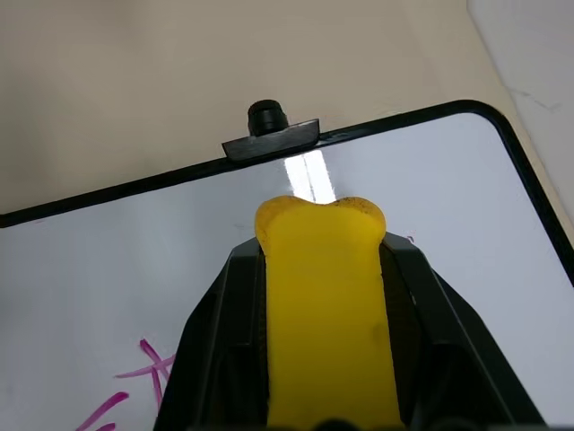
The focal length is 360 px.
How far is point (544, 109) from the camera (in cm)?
14.1
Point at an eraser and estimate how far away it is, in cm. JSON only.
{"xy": [325, 304], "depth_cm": 7.4}
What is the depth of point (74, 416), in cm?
9.7
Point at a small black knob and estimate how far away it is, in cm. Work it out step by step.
Pixel: (265, 115)
Endpoints: (248, 121), (283, 112)
Size in the image = √((283 - 248)² + (121 - 112)²) = 36 px
Real size ≈ 1.2 cm
Distance from the camera = focal length · real size / size in the image = 360 · 1.2 / 36 = 12.0 cm
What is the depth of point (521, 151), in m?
0.111
